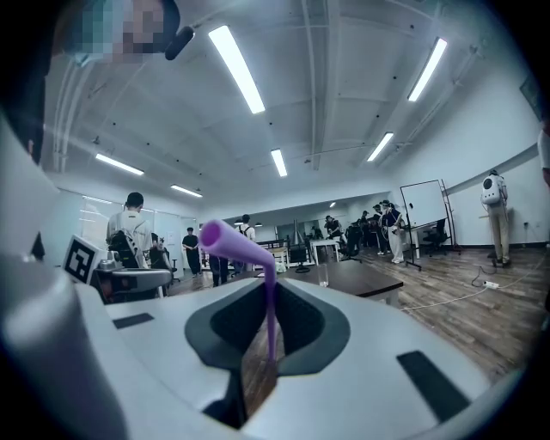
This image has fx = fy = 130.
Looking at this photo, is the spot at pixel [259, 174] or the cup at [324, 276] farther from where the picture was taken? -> the spot at pixel [259, 174]
